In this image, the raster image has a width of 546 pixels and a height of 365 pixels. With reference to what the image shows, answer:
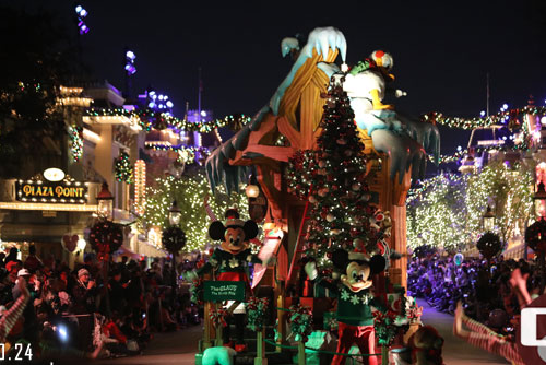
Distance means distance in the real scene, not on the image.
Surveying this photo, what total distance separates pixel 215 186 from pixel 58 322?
4221mm

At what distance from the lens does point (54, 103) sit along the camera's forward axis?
72.7ft

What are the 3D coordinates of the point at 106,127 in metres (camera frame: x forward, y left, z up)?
(53.31, 8.60, 2.85)

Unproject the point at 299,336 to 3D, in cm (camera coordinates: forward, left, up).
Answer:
(1256, -33, -187)

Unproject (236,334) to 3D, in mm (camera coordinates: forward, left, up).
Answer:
(15440, 547, -2281)

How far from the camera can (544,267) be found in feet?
70.9

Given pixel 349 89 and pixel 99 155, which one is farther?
pixel 99 155

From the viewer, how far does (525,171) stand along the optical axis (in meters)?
67.6

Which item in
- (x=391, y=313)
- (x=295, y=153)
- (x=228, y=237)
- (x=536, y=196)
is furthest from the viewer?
(x=536, y=196)

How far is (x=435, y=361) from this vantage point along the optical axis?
40.7ft

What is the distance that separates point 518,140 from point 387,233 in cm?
5846

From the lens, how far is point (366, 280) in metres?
13.2

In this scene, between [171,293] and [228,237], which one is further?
[171,293]

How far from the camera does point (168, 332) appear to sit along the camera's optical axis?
83.2ft

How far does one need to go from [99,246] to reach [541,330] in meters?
15.5

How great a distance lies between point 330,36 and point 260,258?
15.5 ft

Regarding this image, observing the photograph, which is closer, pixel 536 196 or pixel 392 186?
pixel 392 186

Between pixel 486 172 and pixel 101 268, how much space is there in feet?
157

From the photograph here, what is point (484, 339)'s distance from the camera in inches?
359

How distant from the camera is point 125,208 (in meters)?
57.2

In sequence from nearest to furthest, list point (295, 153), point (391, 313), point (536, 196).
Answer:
point (391, 313)
point (295, 153)
point (536, 196)

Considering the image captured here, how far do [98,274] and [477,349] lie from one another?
8.61m

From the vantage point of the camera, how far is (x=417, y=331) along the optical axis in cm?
1231
